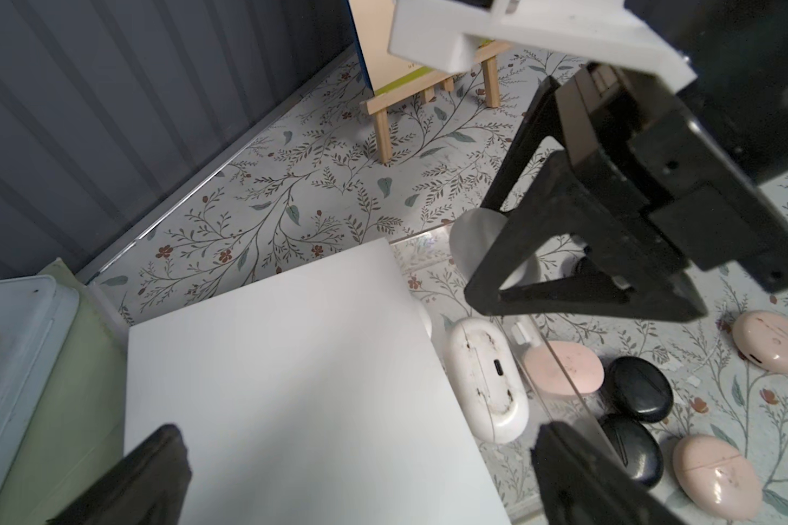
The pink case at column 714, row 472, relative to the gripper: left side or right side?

right

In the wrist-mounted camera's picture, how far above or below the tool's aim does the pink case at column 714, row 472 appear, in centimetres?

down 16.6 cm

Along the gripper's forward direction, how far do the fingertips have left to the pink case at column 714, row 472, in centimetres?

9.4 cm

